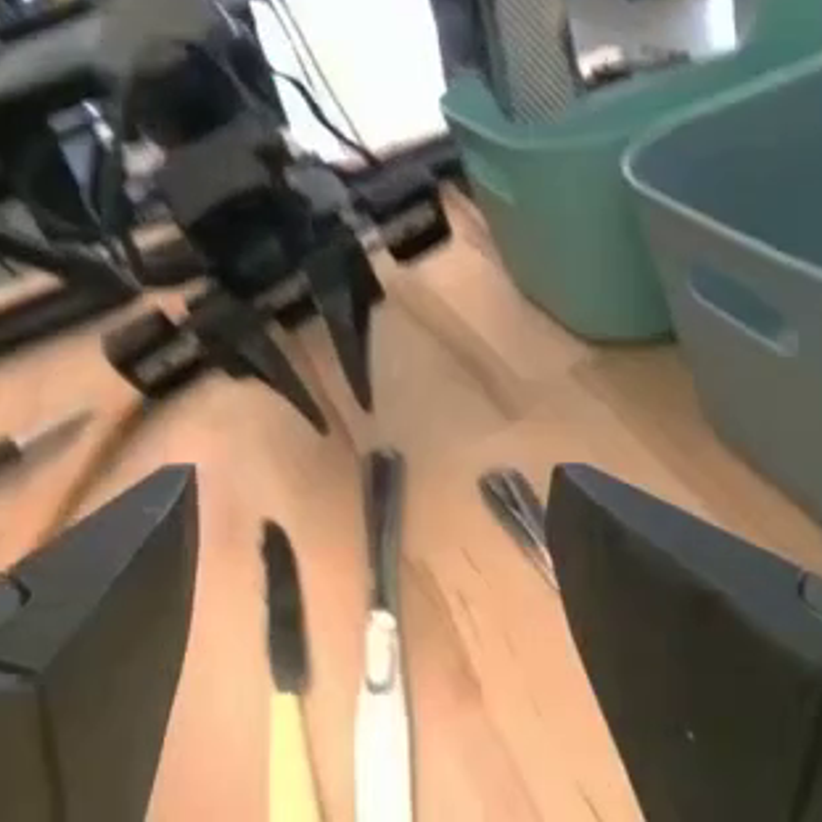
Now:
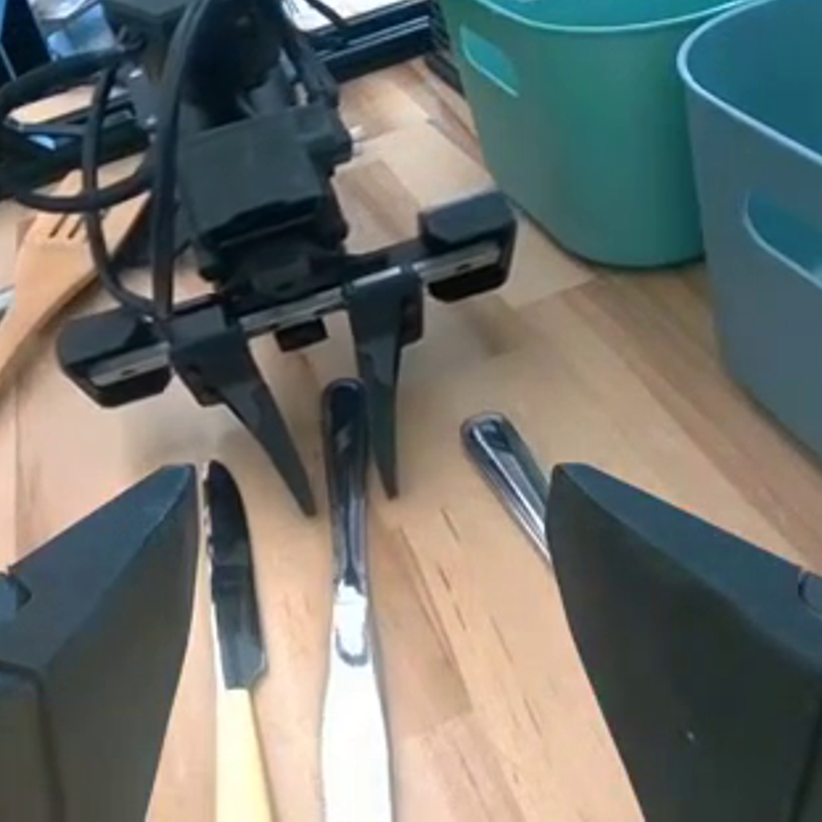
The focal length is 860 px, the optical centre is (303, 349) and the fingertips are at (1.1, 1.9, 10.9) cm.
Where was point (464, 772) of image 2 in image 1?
[478, 759]
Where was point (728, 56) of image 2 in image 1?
[669, 158]
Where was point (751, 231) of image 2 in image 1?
[692, 290]
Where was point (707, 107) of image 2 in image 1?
[639, 194]
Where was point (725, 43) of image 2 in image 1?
[665, 147]
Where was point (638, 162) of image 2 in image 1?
[614, 250]
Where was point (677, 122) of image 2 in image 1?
[633, 214]
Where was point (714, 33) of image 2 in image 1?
[655, 139]
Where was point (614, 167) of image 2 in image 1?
[596, 256]
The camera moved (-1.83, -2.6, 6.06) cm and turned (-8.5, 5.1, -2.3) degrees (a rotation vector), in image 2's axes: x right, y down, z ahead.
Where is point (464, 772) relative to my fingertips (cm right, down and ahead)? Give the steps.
In image 1: (478, 759)
Lens distortion: small
Without the rotation = (478, 759) rotated by (8.5, -5.1, 2.3) degrees = (379, 612)
Disparity in y = 612 − 772 = -160 px
Pixels from centre = 612 − 349 = 263 px
Depth = (focal length × move down − pixels from centre × move ahead) ÷ disparity = (860 × (-2.6) − 263 × 6.06) ÷ (-160) = (-2236 − 1593.78) ÷ (-160) = -3829.78 ÷ (-160) = 23.9 cm
Right of the camera = (x − centre x) × depth ÷ focal length = (464 − 303) × 23.9 ÷ 860 = 4.5 cm
Down from the camera = (y − centre y) × depth ÷ focal length = (772 − 349) × 23.9 ÷ 860 = 11.8 cm
Offset = (right, down, depth) − fingertips = (4.5, 11.8, 23.9) − (1.1, 1.9, 10.9) = (3.4, 9.9, 13.0) cm
Is that point where the fingertips would close? no
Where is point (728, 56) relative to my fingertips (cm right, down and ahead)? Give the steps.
In image 1: (669, 158)
Lens distortion: small
Without the rotation = (669, 158) rotated by (8.5, -5.1, 2.3) degrees = (605, 41)
Disparity in x = 605 − 728 = -123 px
Pixels from centre = 605 − 303 = 302 px
Depth = (focal length × move right − pixels from centre × move ahead) ÷ disparity = (860 × (-1.83) − 302 × 6.06) ÷ (-123) = (-1573.8 − 1830.12) ÷ (-123) = -3403.92 ÷ (-123) = 27.7 cm
Right of the camera ≈ 13.8 cm
Down from the camera ≈ -9.5 cm
Offset = (right, down, depth) − fingertips = (13.8, -9.5, 27.7) − (1.1, 1.9, 10.9) = (12.7, -11.4, 16.8) cm
Is that point where the fingertips would close? no
